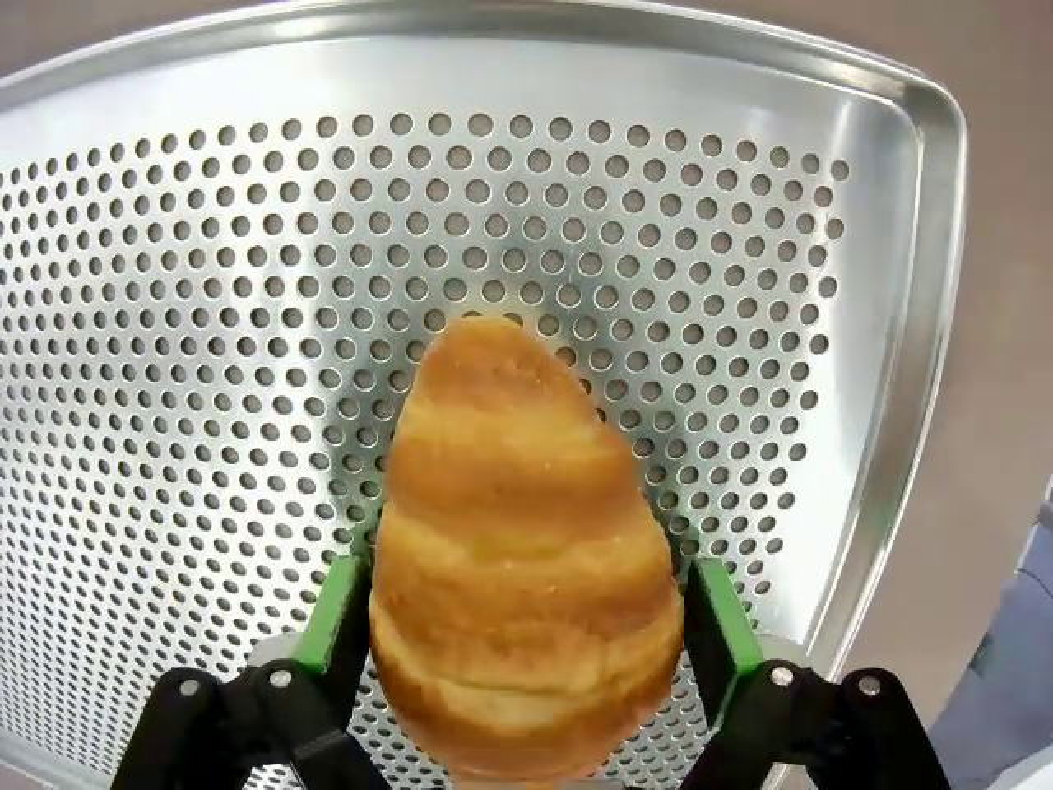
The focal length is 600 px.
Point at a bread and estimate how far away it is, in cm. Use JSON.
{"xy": [528, 616], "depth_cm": 10.1}
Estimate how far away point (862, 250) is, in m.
0.123
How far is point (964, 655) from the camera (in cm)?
17.3
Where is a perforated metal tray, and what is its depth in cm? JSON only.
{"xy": [254, 201], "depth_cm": 11.8}
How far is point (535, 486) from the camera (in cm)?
10.2
